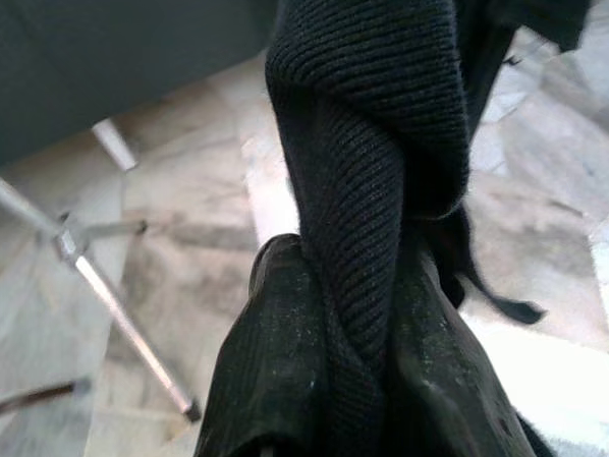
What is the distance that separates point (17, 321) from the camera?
33.67 inches

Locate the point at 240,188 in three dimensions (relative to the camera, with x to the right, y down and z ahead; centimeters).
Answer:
(-14.8, -9.3, 96.8)

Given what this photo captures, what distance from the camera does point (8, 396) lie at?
779 millimetres

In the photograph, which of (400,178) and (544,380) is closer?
(400,178)

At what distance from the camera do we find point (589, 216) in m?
0.831

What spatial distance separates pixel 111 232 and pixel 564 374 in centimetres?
83.4

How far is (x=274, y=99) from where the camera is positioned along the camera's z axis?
0.069 metres

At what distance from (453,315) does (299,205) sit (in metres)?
0.030

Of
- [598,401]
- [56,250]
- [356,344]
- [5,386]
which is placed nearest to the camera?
[356,344]

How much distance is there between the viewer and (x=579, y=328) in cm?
71.7

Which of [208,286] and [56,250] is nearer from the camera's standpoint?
[56,250]

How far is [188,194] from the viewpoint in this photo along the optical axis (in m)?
0.977

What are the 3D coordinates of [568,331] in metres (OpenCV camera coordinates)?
(0.468, 0.182, 0.717)

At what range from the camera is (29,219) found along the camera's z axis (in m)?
0.498

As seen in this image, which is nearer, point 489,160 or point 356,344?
point 356,344

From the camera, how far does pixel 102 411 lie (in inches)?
29.11

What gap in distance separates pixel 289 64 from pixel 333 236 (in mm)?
27

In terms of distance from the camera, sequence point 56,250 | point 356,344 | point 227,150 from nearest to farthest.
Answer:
point 356,344, point 56,250, point 227,150

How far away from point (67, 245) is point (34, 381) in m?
0.422

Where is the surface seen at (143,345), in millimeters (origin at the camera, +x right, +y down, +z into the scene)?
(-244, 178, 626)

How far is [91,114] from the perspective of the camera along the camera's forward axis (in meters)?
0.817

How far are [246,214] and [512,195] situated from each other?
58.1cm

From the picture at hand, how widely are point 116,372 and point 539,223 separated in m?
0.884
